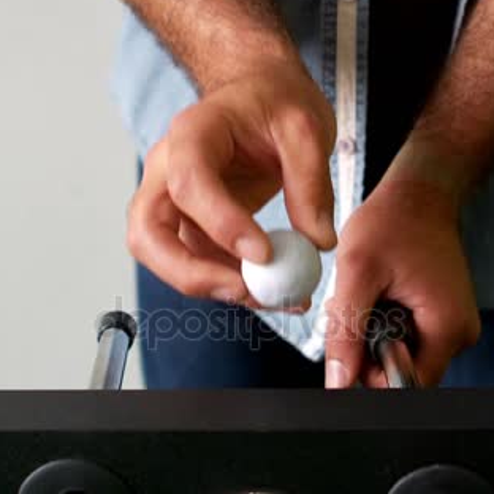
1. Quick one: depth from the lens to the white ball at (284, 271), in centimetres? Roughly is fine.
57 cm.
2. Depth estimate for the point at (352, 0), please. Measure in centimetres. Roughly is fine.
67 cm.
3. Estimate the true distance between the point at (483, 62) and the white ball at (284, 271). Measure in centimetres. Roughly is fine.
17 cm.
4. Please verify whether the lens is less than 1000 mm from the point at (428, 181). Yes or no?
Yes.
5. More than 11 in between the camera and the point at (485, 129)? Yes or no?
Yes.
